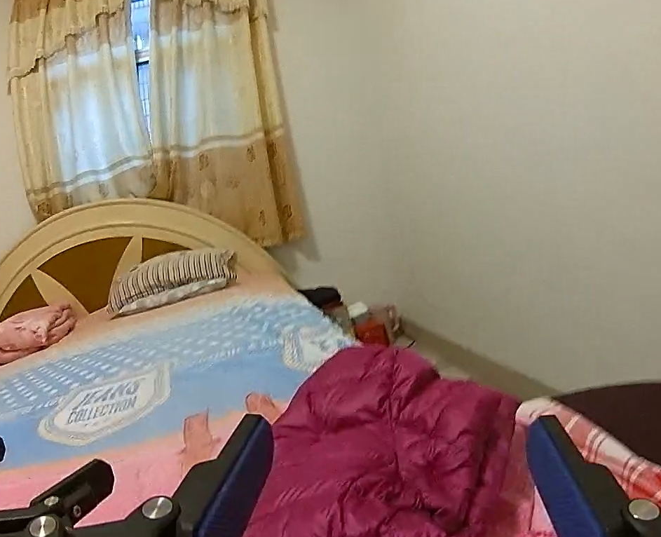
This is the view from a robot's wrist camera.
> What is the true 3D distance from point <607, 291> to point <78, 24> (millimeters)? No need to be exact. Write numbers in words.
Two thousand five hundred ten millimetres
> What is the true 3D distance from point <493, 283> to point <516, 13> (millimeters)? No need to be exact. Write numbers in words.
Nine hundred thirty-seven millimetres
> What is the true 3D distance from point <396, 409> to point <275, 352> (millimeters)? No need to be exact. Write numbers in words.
Five hundred nine millimetres
